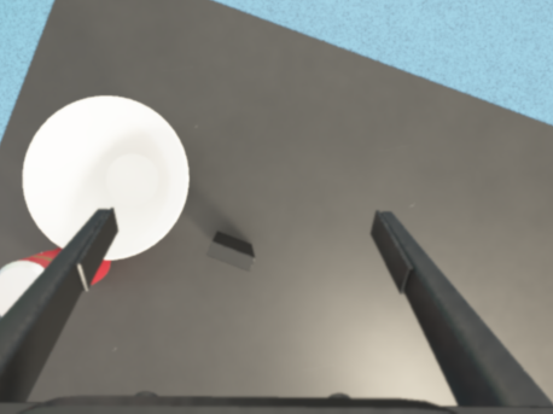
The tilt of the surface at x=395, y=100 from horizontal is 0 deg.
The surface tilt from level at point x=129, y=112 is 65 deg.
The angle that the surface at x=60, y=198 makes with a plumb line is 29 deg.
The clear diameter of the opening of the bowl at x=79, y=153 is 6.2 inches.
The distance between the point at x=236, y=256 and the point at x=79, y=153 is 8.3 inches.
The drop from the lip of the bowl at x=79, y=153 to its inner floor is 3.2 inches.
